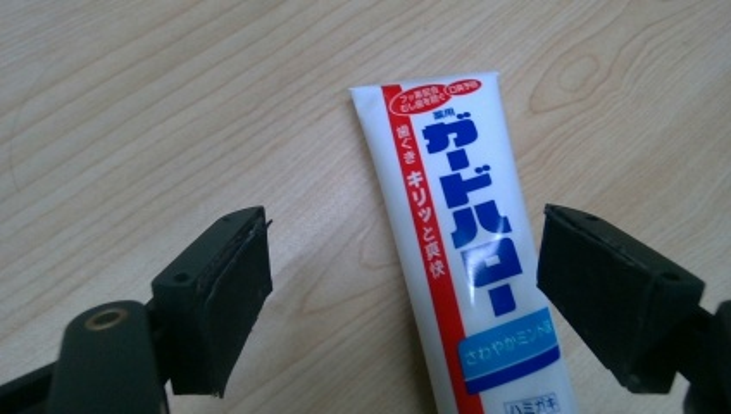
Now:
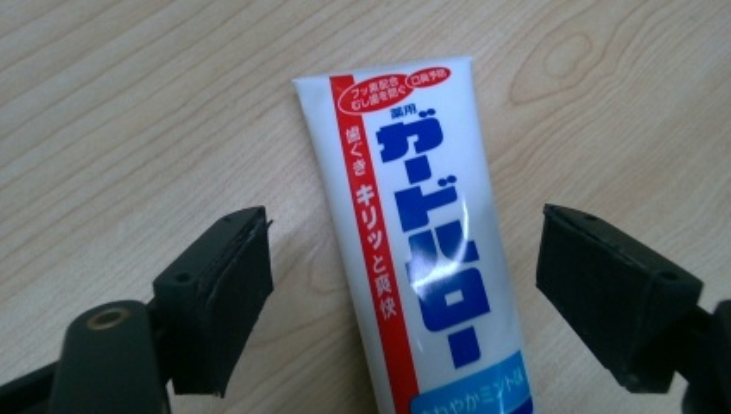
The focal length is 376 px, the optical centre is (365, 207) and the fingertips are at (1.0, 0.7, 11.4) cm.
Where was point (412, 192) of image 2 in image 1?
[454, 177]
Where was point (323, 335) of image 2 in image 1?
[373, 304]
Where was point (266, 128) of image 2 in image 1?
[324, 128]
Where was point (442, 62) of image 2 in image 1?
[473, 76]
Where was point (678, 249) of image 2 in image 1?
[681, 239]
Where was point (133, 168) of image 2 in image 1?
[212, 159]
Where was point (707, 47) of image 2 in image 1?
[699, 68]
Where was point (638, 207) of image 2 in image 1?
[644, 202]
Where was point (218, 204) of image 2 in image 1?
[283, 190]
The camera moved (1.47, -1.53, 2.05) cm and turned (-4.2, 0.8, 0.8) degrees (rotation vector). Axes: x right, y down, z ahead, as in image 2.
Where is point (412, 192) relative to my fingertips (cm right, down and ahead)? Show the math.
Same point in image 1: (454, 177)
Lens distortion: small
Corrected for the turn = (454, 177) rotated by (4.2, -0.8, -0.8) degrees = (449, 148)
Parallax in y = 148 - 192 = -44 px
Pixels from centre = 148 - 207 = -59 px
Depth = (focal length * move down - pixels from centre * move ahead) / parallax = (376 * (-1.53) - (-59) * 2.05) / (-44) = (-575.28 - (-120.95)) / (-44) = -454.33 / (-44) = 10.3 cm
Right of the camera = (x - centre x) * depth / focal length = (412 - 365) * 10.3 / 376 = 1.3 cm
Down from the camera = (y - centre y) * depth / focal length = (192 - 207) * 10.3 / 376 = -0.4 cm
Offset = (right, down, depth) - fingertips = (1.3, -0.4, 10.3) - (1.0, 0.7, 11.4) = (0.3, -1.1, -1.1) cm
Between the fingers? maybe
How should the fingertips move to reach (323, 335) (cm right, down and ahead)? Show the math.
Same point in image 1: (373, 304)
Lens distortion: small
Corrected for the turn = (373, 304) rotated by (4.2, -0.8, -0.8) degrees = (369, 275)
Parallax in y = 275 - 335 = -60 px
Pixels from centre = 275 - 207 = 68 px
Depth = (focal length * move down - pixels from centre * move ahead) / parallax = (376 * (-1.53) - 68 * 2.05) / (-60) = (-575.28 - 139.4) / (-60) = -714.68 / (-60) = 11.9 cm
Right of the camera = (x - centre x) * depth / focal length = (323 - 365) * 11.9 / 376 = -1.3 cm
Down from the camera = (y - centre y) * depth / focal length = (335 - 207) * 11.9 / 376 = 4.1 cm
Offset = (right, down, depth) - fingertips = (-1.3, 4.1, 11.9) - (1.0, 0.7, 11.4) = (-2.3, 3.4, 0.5) cm
Between the fingers? no
